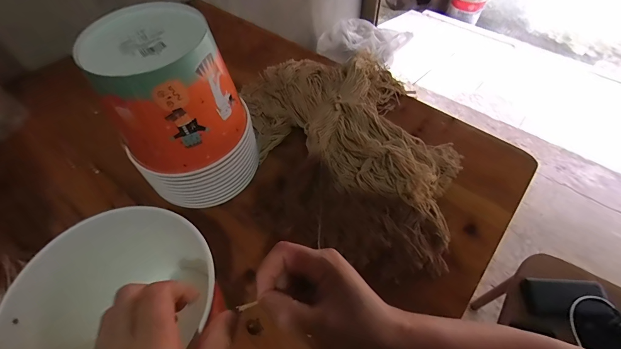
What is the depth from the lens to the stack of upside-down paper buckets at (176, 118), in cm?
38.6
